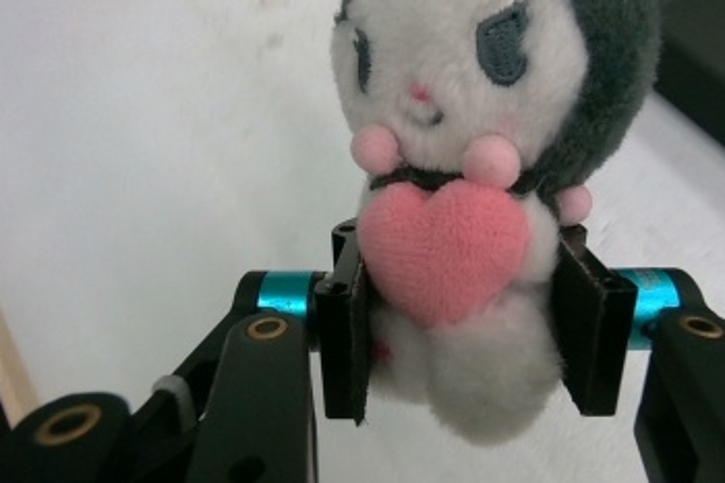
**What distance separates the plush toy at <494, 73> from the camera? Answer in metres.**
About 0.072 metres.

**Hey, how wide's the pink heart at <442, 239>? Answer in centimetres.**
roughly 2.9 centimetres

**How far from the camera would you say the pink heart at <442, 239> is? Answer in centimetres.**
Roughly 7.6 centimetres from the viewpoint.

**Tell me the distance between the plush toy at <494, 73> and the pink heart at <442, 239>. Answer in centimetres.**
About 2.8 centimetres apart.

